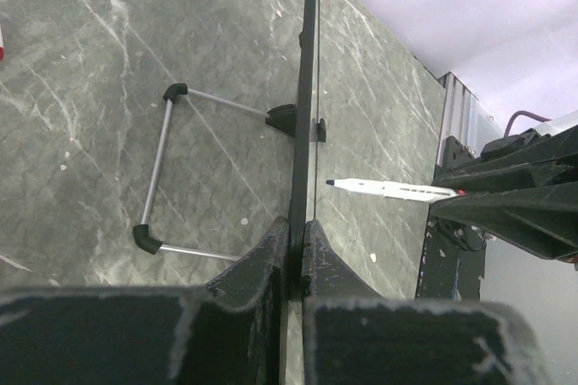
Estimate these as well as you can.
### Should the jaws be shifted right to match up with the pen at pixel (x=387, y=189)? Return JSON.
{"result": true}

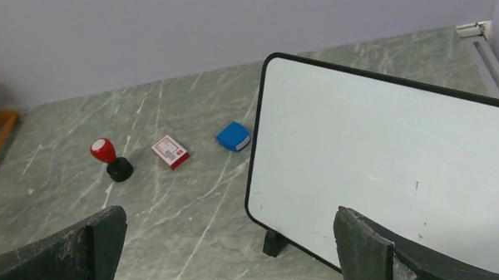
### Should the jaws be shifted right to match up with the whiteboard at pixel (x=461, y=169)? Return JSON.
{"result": true}

